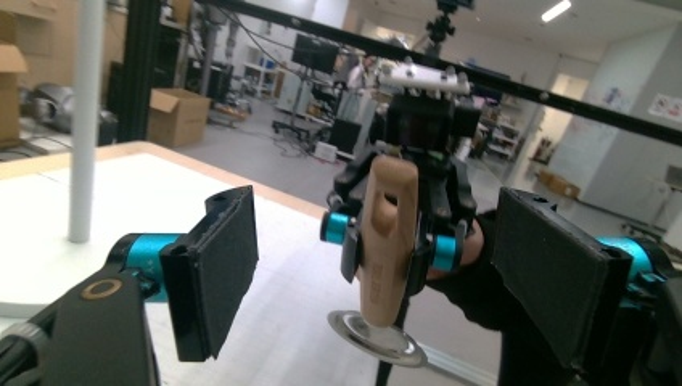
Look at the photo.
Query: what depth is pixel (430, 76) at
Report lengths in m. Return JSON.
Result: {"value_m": 0.22}
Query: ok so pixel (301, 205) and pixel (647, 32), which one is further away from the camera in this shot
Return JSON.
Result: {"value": "pixel (647, 32)"}
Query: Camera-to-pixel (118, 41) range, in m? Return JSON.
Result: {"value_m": 2.83}
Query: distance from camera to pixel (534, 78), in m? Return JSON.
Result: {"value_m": 4.83}
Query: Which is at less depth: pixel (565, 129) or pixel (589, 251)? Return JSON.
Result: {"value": "pixel (589, 251)"}
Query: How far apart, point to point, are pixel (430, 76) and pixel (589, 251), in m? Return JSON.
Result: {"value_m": 0.18}
